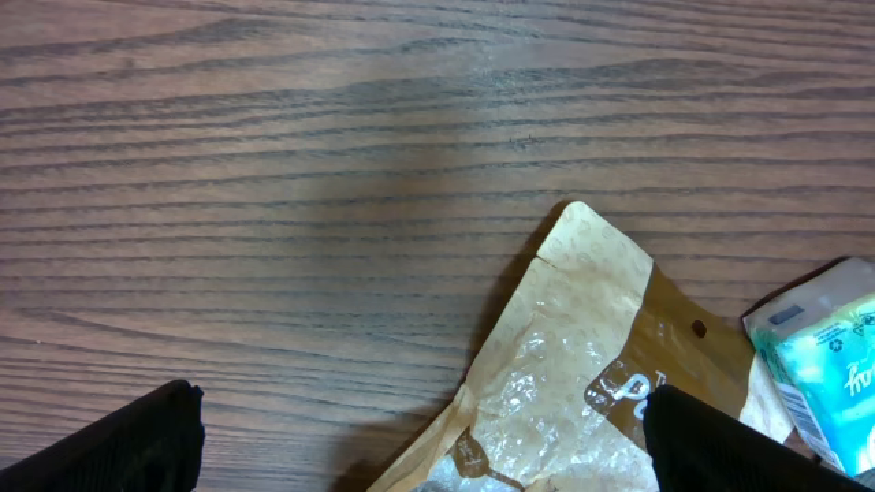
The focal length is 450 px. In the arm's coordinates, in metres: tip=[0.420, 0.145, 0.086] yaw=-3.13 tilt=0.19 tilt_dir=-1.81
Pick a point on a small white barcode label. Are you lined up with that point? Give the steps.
Small white barcode label: at (795, 398)
Where the gripper would land: (424, 275)
Offset right in the image ≈ 0.150 m
Offset up in the image ≈ -0.048 m
Image right, in the arm's axes = (cos(yaw), sin(yaw)) = (cos(-3.13), sin(-3.13)) = (-1.000, -0.012)
Image up, in the arm's axes = (-sin(yaw), cos(yaw)) = (0.012, -1.000)
Move = offset right × image right + offset up × image up = 0.150 × (-1.000, -0.012) + (-0.048) × (0.012, -1.000) = (-0.151, 0.046) m
New position = tip + move = (0.420, 0.145) + (-0.151, 0.046) = (0.269, 0.191) m
Length of the move = √((-0.151)² + 0.046²) = 0.158 m
Lined up (within 0.02 m)? 0.158 ≥ 0.02, so no
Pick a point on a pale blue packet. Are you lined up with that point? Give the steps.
Pale blue packet: at (810, 328)
Where the gripper would land: (424, 275)
Offset right in the image ≈ 0.144 m
Offset up in the image ≈ -0.014 m
Image right, in the arm's axes = (cos(yaw), sin(yaw)) = (cos(-3.13), sin(-3.13)) = (-1.000, -0.012)
Image up, in the arm's axes = (-sin(yaw), cos(yaw)) = (0.012, -1.000)
Move = offset right × image right + offset up × image up = 0.144 × (-1.000, -0.012) + (-0.014) × (0.012, -1.000) = (-0.144, 0.012) m
New position = tip + move = (0.420, 0.145) + (-0.144, 0.012) = (0.276, 0.157) m
Length of the move = √((-0.144)² + 0.012²) = 0.144 m
Lined up (within 0.02 m)? 0.144 ≥ 0.02, so no
